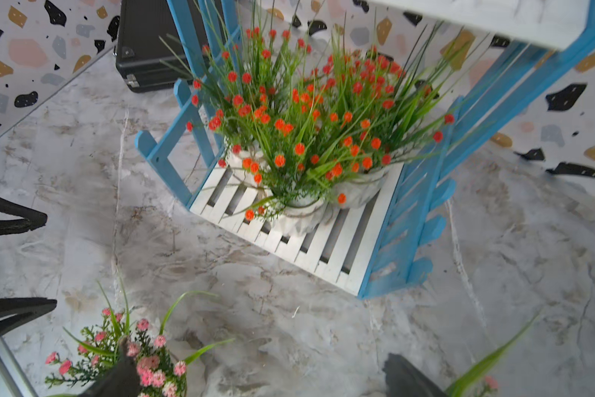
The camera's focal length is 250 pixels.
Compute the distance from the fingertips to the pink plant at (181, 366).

Roughly 6 inches.

